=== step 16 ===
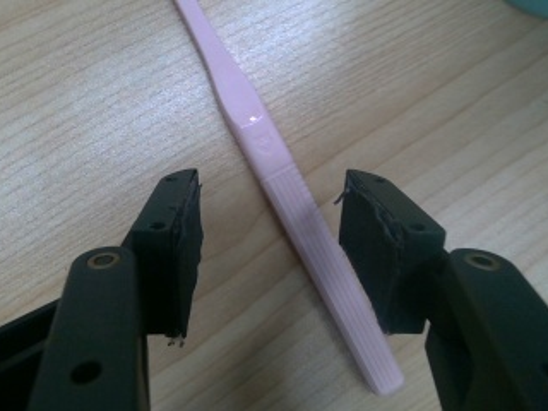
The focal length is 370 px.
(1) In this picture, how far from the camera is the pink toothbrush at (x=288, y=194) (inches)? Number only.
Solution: 5
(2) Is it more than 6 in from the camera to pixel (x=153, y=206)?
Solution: No.
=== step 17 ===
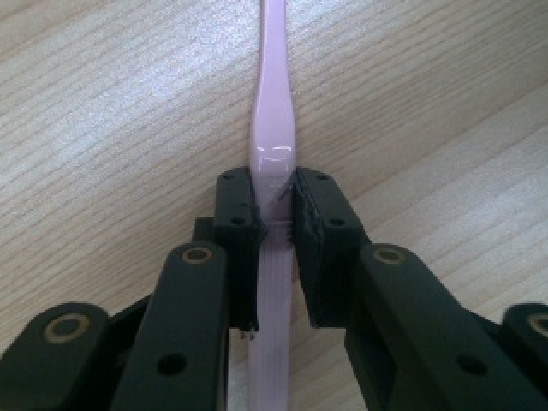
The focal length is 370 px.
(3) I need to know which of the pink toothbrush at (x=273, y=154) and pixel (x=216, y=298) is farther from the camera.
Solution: pink toothbrush at (x=273, y=154)
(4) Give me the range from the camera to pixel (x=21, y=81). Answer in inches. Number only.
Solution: 4
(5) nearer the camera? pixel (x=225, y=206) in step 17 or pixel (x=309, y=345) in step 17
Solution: pixel (x=225, y=206) in step 17
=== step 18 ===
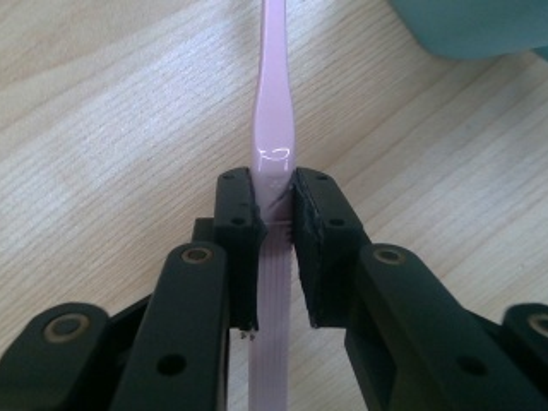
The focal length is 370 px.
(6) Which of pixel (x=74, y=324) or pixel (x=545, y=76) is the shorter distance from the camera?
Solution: pixel (x=74, y=324)
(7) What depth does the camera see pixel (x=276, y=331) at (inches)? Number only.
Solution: 4
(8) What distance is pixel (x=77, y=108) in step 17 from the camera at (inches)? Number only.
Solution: 4
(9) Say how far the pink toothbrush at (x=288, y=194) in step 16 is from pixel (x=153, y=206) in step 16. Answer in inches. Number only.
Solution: 2
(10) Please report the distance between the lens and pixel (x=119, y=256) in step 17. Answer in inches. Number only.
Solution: 4
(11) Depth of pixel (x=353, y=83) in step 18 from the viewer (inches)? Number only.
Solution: 6
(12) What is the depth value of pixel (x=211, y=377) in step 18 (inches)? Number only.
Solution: 2
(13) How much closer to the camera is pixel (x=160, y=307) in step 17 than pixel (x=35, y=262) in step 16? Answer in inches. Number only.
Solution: 2
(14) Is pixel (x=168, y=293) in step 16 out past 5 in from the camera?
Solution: No.
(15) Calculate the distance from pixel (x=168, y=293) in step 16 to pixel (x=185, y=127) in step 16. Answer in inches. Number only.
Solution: 2
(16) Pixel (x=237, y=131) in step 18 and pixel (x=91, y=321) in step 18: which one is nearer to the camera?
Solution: pixel (x=91, y=321) in step 18
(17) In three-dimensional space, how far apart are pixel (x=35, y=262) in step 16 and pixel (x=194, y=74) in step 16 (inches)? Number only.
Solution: 3
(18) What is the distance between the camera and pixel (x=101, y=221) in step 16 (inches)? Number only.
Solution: 4
